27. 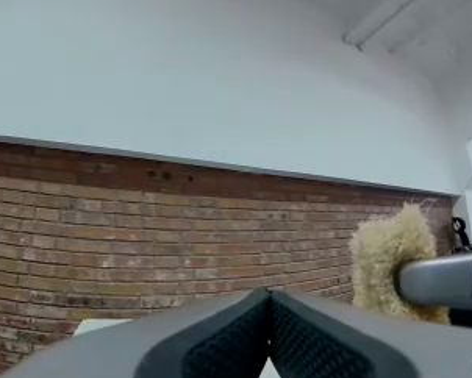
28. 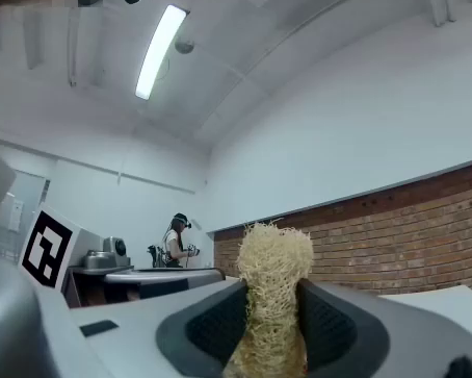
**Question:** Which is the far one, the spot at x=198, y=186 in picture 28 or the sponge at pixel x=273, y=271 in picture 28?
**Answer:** the spot at x=198, y=186 in picture 28

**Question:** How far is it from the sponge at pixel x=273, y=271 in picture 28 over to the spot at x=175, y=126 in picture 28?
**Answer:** 129.1 in

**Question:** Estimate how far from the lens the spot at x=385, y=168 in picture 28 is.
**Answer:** 29.3 in

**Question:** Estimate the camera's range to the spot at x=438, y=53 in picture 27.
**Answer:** 86.8 in

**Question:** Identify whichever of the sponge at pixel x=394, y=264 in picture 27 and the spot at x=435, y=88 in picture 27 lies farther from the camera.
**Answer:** the spot at x=435, y=88 in picture 27

